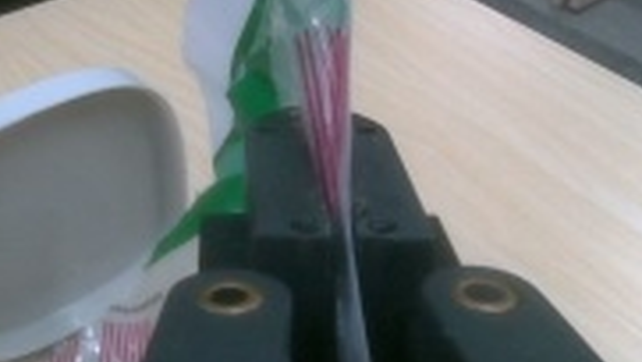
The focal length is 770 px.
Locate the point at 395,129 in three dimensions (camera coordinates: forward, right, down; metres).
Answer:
(0.459, 0.042, -0.031)

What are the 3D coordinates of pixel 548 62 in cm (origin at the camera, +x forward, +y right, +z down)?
(52.7, 14.9, -8.0)

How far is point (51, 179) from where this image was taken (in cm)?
18.4

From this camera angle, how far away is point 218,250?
8.6 cm

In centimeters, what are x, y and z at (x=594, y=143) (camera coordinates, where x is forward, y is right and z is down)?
(46.8, 15.7, -2.3)

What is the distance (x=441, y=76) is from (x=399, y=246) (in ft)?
1.429

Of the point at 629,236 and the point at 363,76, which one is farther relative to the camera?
the point at 363,76

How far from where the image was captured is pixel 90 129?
184 mm

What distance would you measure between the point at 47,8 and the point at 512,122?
12.55 inches

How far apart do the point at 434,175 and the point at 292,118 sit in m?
0.328

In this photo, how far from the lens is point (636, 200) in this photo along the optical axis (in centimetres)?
43.4

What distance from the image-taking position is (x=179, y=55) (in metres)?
0.491

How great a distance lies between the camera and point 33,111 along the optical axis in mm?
167

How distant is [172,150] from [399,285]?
139 millimetres

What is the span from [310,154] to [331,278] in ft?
0.067

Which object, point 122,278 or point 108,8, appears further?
point 108,8

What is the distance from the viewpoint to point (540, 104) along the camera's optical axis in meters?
0.490

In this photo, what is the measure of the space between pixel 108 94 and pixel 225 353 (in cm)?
12.9

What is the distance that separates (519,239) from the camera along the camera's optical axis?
40.5cm

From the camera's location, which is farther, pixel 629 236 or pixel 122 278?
pixel 629 236

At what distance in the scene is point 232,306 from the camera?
70mm

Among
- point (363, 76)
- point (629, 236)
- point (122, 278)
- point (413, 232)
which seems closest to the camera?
point (413, 232)

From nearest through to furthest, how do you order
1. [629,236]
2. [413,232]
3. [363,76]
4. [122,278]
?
[413,232] < [122,278] < [629,236] < [363,76]
